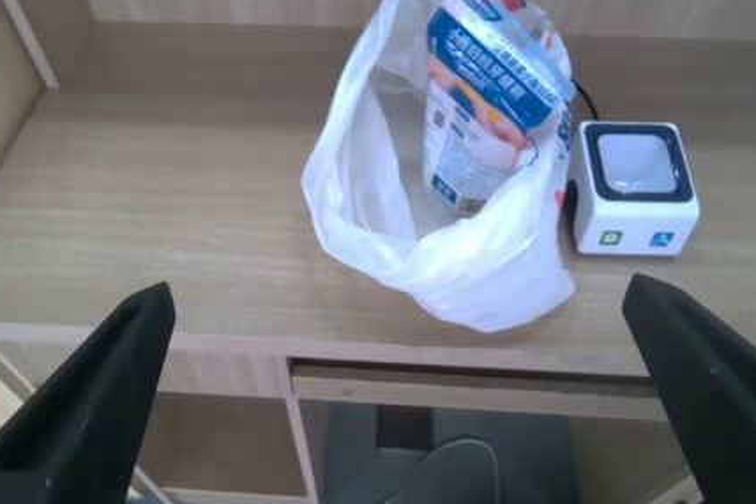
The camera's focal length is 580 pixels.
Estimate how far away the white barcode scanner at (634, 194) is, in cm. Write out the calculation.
Real size ≈ 12.3 cm
Opposite edges: (633, 253), (636, 122)
Size in the image = √((636 − 633)² + (253 − 122)²) = 131 px
Distance = focal length × real size ÷ size in the image = 580 × 12.3 ÷ 131 = 54.5 cm
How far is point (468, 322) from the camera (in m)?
0.47
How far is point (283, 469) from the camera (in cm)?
102.9
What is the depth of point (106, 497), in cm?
9.6
